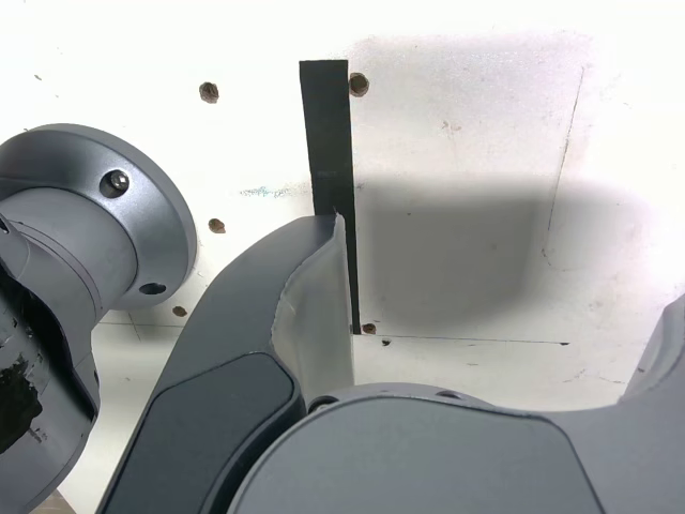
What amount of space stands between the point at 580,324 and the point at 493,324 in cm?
4.6

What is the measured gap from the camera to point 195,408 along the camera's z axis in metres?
0.068

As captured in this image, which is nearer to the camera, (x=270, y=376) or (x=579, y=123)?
(x=270, y=376)

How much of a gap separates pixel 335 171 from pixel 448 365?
5.54 inches

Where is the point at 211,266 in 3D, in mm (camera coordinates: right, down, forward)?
(-71, 5, 232)

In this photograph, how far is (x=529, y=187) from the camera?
188mm

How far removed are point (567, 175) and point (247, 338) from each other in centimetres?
16.6

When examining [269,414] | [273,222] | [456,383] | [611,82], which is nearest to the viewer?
[269,414]

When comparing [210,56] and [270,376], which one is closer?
[270,376]

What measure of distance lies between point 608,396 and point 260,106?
26.3cm

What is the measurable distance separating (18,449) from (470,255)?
0.659ft

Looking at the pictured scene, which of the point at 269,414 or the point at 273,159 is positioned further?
the point at 273,159

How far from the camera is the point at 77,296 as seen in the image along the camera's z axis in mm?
171

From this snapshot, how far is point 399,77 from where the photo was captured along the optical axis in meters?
0.168

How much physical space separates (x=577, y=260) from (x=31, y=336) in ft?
0.781

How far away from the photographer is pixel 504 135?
177 mm

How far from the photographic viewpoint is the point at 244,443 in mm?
62

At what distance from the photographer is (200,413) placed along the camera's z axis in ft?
0.218

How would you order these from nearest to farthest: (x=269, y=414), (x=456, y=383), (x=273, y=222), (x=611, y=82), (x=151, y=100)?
(x=269, y=414) → (x=611, y=82) → (x=151, y=100) → (x=273, y=222) → (x=456, y=383)

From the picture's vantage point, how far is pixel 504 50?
0.522 ft

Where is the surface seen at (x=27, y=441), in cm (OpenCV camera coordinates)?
(-10.9, 6.5, 14.5)

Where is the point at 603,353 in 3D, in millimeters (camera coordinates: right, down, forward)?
(151, 55, 238)

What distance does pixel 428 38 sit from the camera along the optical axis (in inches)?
6.27
